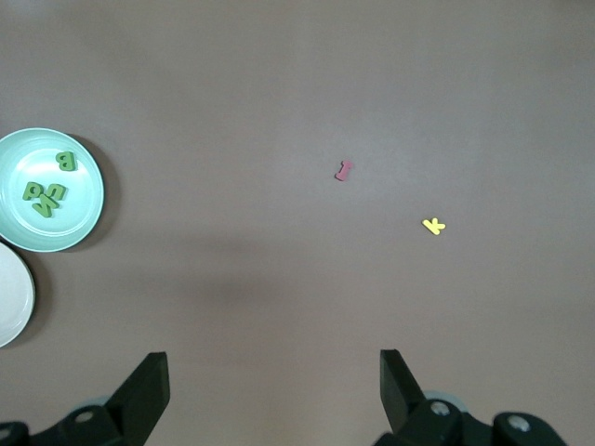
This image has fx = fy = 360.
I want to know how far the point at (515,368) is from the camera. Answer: It's about 62 centimeters away.
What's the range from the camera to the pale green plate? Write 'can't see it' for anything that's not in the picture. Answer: 59 centimeters from the camera.
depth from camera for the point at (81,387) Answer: 62 centimeters or so.
